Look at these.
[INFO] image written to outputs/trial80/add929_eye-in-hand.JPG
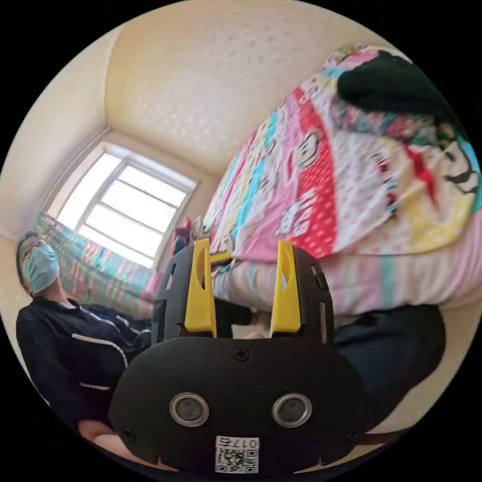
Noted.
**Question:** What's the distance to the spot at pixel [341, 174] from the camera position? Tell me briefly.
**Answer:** Depth: 0.219 m.

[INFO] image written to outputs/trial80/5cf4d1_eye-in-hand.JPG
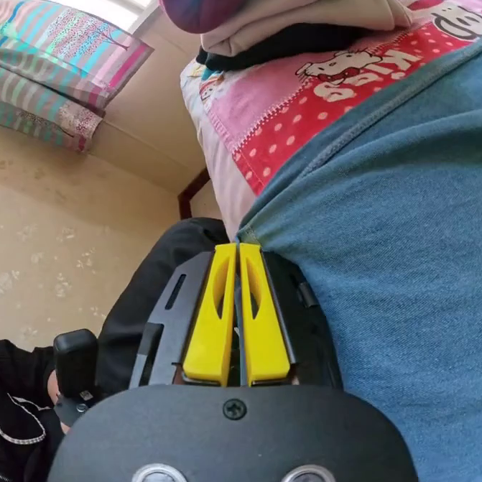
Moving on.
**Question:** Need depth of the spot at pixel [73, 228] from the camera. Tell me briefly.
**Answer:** Roughly 0.757 m.

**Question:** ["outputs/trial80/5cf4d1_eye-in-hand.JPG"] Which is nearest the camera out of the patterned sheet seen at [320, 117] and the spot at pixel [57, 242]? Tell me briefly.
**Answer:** That's the patterned sheet seen at [320, 117].

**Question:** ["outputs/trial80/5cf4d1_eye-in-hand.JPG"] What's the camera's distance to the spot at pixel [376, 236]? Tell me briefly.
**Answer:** It's roughly 0.085 m from the lens.

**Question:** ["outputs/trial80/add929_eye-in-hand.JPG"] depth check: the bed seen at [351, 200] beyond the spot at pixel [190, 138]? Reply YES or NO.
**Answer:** NO

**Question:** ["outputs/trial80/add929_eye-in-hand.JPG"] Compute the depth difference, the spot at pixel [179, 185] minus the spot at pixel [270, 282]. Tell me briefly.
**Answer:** Around 1.931 m deeper.

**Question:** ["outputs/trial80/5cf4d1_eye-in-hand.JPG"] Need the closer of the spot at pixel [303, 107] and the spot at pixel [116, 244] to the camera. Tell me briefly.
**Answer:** Pretty sure it's the spot at pixel [303, 107].

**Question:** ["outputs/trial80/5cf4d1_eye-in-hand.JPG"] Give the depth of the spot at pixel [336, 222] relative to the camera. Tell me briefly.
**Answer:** Its depth is about 0.100 m.

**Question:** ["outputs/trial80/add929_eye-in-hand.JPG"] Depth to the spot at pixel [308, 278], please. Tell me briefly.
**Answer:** It's about 0.079 m away.

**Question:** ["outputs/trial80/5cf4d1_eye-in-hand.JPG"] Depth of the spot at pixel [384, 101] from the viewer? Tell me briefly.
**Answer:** Somewhere near 0.094 m.

